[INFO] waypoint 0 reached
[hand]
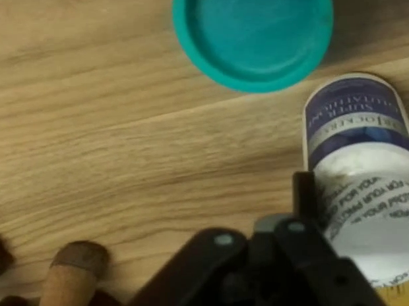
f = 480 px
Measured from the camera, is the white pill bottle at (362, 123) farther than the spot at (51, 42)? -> No
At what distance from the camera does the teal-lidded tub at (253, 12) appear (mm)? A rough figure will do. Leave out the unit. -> 151
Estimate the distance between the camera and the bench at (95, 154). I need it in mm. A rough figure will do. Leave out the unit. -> 271
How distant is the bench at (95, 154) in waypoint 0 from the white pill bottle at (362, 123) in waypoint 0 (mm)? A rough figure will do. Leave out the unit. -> 153
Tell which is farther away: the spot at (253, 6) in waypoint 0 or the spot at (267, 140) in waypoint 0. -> spot at (267, 140) in waypoint 0
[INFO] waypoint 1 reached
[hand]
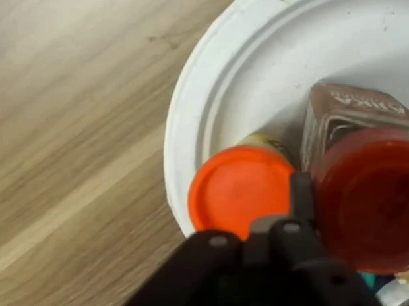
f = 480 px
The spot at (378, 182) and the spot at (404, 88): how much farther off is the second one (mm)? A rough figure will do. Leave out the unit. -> 96
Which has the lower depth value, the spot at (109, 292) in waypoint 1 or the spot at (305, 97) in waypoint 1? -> spot at (305, 97) in waypoint 1
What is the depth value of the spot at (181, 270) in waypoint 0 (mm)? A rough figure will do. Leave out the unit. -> 109
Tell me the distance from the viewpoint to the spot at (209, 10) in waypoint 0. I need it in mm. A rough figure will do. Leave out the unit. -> 154
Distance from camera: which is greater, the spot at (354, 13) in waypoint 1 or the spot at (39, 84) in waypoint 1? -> spot at (39, 84) in waypoint 1
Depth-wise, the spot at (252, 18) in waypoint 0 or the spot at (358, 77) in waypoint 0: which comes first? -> spot at (252, 18) in waypoint 0
